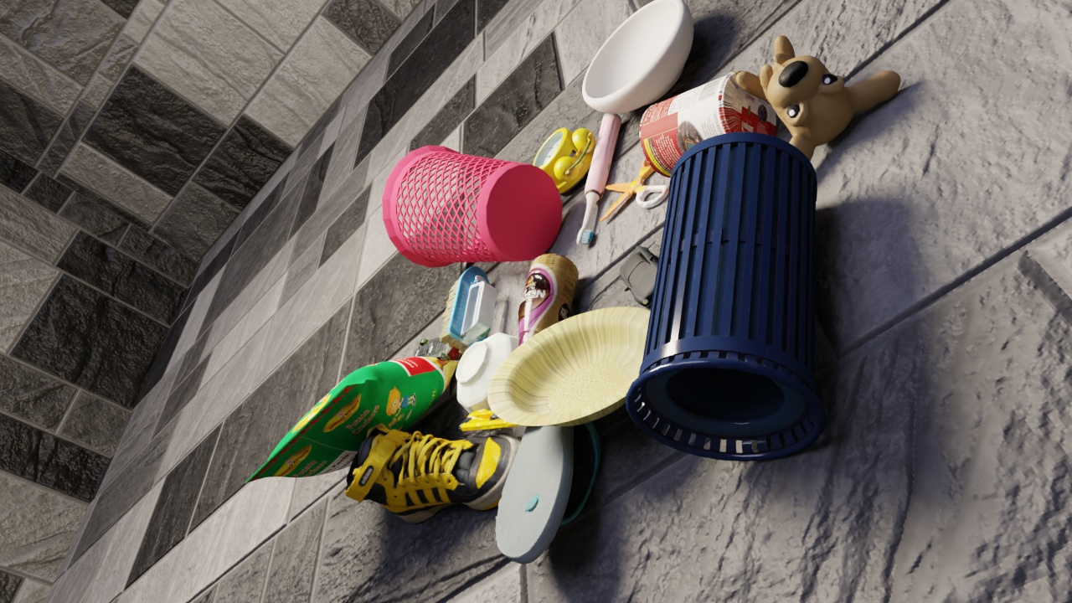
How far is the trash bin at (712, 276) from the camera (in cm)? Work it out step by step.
Edge pixels: (731, 133), (731, 461)
True size across the line of sight ≈ 26.6 cm
Size in the image = 461 - 133 = 328 px
Focal length ≈ 770 px
Depth = focal length · true size / size in the image = 770 · 26.6 / 328 = 62.4 cm
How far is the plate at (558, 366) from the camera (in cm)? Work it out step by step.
Edge pixels: (487, 399), (644, 347)
True size across the line of sight ≈ 15.9 cm
Size in the image = √((644 - 487)² + (399 - 347)²) = 165 px
Depth = focal length · true size / size in the image = 770 · 15.9 / 165 = 74.2 cm
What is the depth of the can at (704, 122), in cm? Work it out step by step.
Edge pixels: (642, 149), (765, 101)
True size across the line of sight ≈ 14.2 cm
Size in the image = √((765 - 642)² + (149 - 101)²) = 132 px
Depth = focal length · true size / size in the image = 770 · 14.2 / 132 = 82.8 cm
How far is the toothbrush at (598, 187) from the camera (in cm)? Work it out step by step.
Edge pixels: (612, 113), (581, 245)
True size across the line of sight ≈ 17.8 cm
Size in the image = √((612 - 581)² + (245 - 113)²) = 136 px
Depth = focal length · true size / size in the image = 770 · 17.8 / 136 = 100.8 cm
